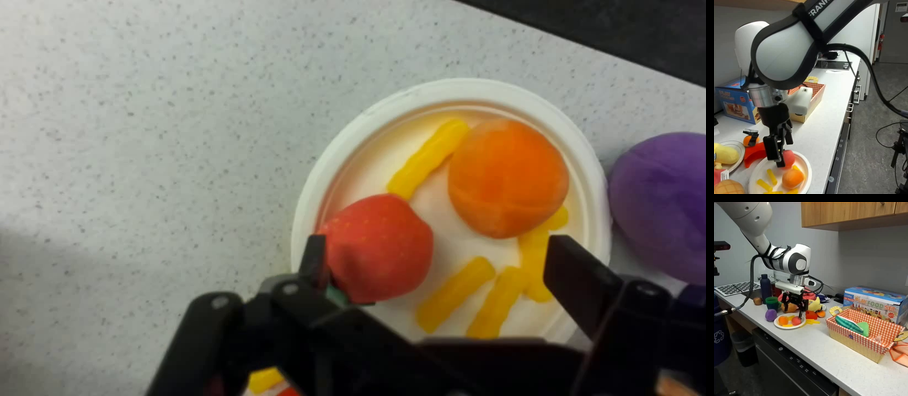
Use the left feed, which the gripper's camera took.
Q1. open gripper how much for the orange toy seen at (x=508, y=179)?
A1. 5.2cm.

